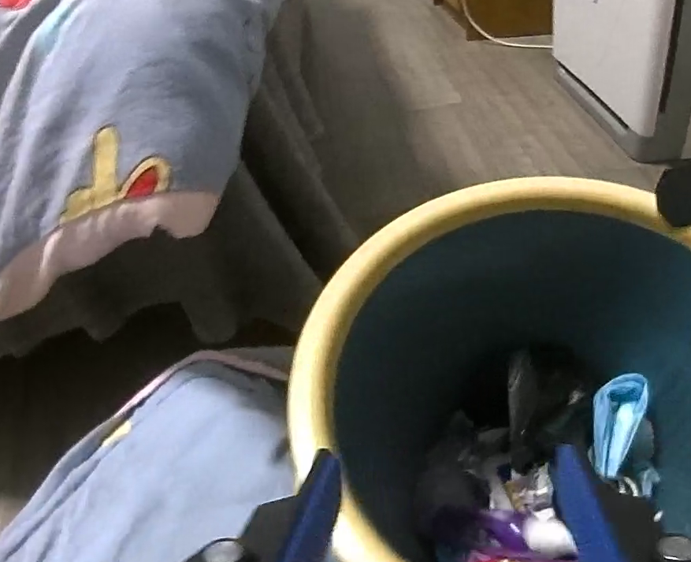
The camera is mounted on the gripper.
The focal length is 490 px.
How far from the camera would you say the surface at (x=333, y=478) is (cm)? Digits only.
10.7
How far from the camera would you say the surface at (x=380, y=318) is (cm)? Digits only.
25.9
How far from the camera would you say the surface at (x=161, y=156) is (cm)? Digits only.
20.6
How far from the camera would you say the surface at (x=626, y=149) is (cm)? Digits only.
68.8
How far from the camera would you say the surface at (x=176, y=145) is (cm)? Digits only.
20.9
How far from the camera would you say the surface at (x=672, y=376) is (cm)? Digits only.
27.4
